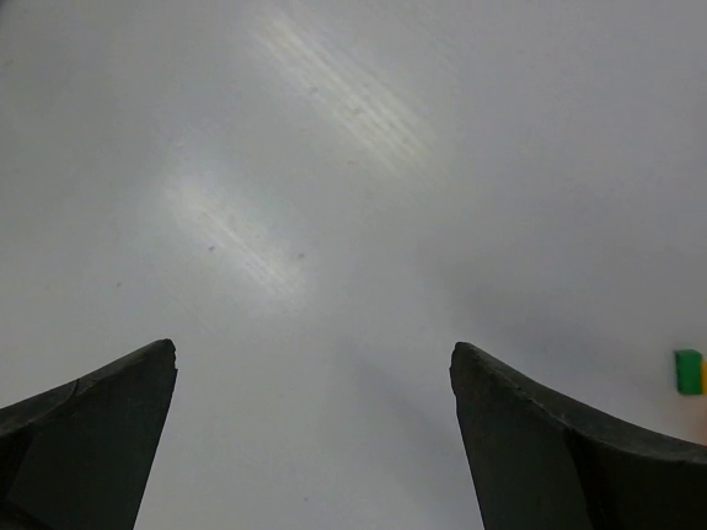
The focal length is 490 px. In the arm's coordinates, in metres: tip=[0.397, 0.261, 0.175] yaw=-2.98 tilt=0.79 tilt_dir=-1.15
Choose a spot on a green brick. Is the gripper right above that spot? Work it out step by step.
Green brick: pixel (689, 359)
Going straight down, the gripper lands at: (386, 294)
Offset right in the image: about 0.166 m
Offset up in the image: about -0.030 m
Image right, in the arm's axes = (cos(yaw), sin(yaw)) = (cos(-2.98), sin(-2.98)) = (-0.987, -0.161)
Image up, in the arm's axes = (-sin(yaw), cos(yaw)) = (0.161, -0.987)
Move = offset right * image right + offset up * image up = 0.166 * (-0.987, -0.161) + (-0.030) * (0.161, -0.987) = (-0.169, 0.003) m
Target = tip + move = (0.397, 0.261) + (-0.169, 0.003) = (0.228, 0.264) m
Distance to move = sqrt((-0.169)^2 + 0.003^2) = 0.169 m
Lined up (within 0.02 m)? 0.169 >= 0.02, so no
